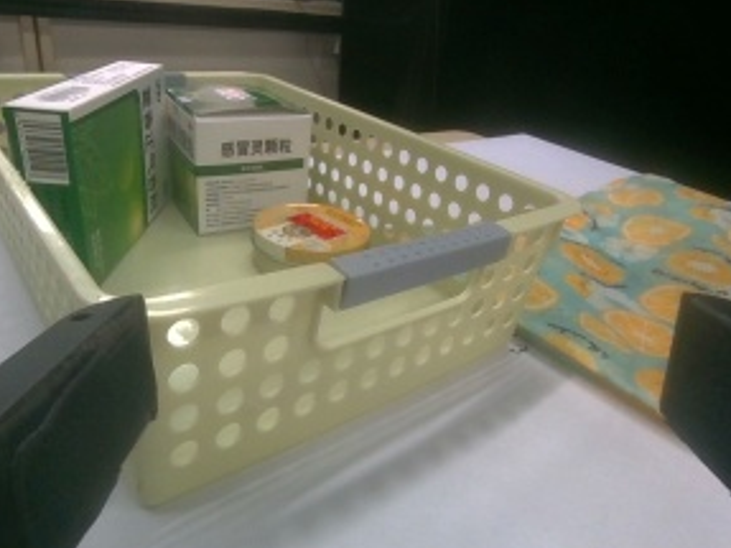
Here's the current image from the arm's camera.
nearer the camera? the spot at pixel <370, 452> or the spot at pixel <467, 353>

The spot at pixel <370, 452>.

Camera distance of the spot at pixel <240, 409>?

178mm.

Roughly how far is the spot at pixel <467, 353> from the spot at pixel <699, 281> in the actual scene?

222mm.

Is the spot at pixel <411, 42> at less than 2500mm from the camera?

Yes.

